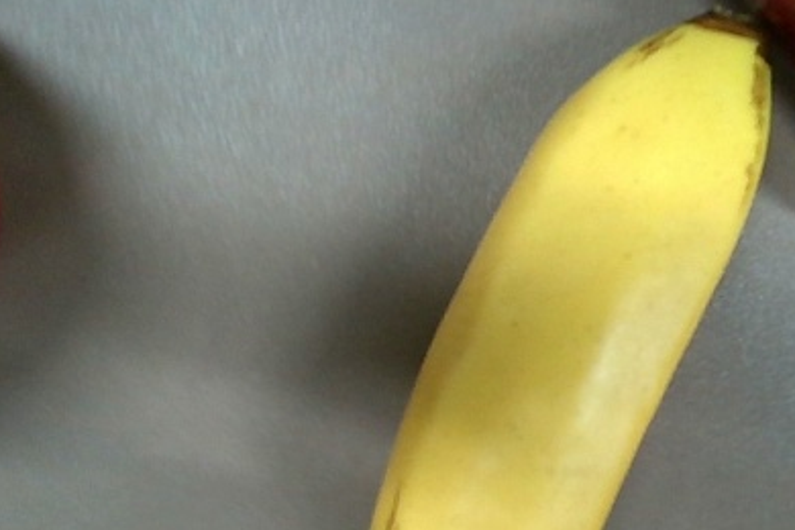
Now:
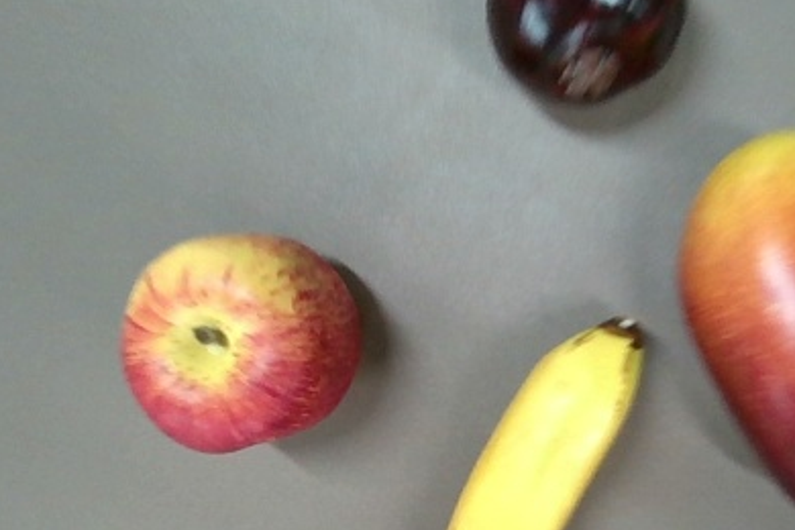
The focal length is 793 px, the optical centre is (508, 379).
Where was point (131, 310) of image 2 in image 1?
out of view
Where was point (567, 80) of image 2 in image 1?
out of view
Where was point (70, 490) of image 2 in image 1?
out of view
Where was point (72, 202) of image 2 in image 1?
out of view
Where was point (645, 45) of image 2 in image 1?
out of view
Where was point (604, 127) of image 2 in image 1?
out of view
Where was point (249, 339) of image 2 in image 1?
out of view
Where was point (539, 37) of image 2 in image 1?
out of view
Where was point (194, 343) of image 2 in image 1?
out of view
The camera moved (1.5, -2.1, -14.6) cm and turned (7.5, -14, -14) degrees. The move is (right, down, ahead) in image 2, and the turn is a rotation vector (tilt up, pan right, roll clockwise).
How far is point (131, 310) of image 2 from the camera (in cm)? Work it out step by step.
Match in image 1: out of view, so can't triangulate
Estimated depth: about 24.9 cm
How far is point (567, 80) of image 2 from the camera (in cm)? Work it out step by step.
Match in image 1: out of view, so can't triangulate
Estimated depth: about 23.8 cm
